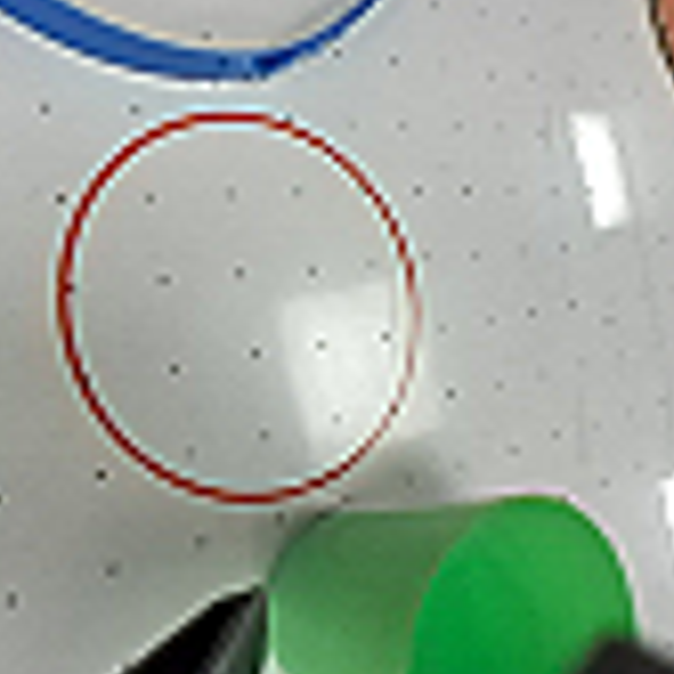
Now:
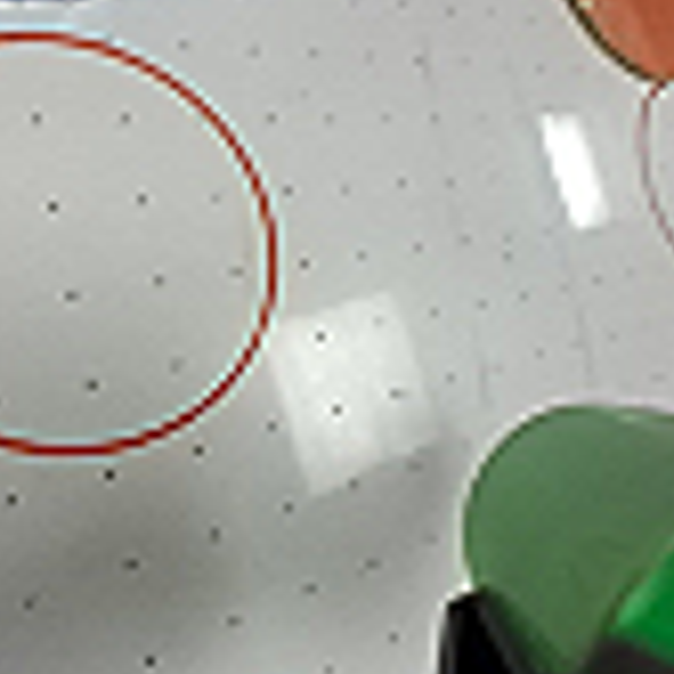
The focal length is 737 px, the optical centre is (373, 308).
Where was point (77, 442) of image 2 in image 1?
[254, 490]
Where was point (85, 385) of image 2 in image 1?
[261, 435]
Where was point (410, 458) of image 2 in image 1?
hidden
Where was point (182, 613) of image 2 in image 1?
hidden
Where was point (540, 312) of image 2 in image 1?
[631, 372]
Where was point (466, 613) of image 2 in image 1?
out of view
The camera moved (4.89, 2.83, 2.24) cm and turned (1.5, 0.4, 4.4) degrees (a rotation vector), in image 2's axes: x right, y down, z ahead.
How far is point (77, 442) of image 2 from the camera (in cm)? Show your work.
Same point in image 1: (254, 490)
Lens distortion: small
With the camera's turn undone = (254, 490) rotated by (-1.5, -0.4, -4.4) degrees = (263, 520)
Shift in x = 263 - 77 = 186 px
Pixels from centre = 263 - 373 = -110 px
Depth = (focal length · move right - pixels from centre · move ahead) / shift = (737 · 4.89 - (-110) · 2.24) / 186 = (3603.93 - (-246.4)) / 186 = 3850.33 / 186 = 20.7 cm
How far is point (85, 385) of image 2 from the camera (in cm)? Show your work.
Same point in image 1: (261, 435)
Lens distortion: small
With the camera's turn undone = (261, 435) rotated by (-1.5, -0.4, -4.4) degrees = (266, 464)
Shift in x = 266 - 85 = 181 px
Pixels from centre = 266 - 373 = -107 px
Depth = (focal length · move right - pixels from centre · move ahead) / shift = (737 · 4.89 - (-107) · 2.24) / 181 = (3603.93 - (-239.68)) / 181 = 3843.61 / 181 = 21.2 cm
